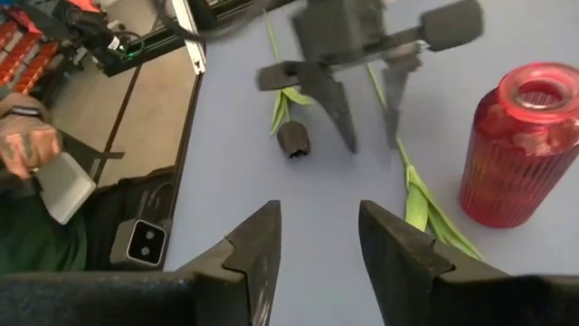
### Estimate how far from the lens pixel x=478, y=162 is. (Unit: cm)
17.6 centimeters

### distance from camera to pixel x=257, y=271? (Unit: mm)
66 millimeters

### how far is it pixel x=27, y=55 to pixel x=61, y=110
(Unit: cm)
55.9 centimeters

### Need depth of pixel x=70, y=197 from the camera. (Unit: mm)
561 millimeters

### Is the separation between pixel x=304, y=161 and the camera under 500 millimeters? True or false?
true

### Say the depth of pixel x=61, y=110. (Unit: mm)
2773 millimeters

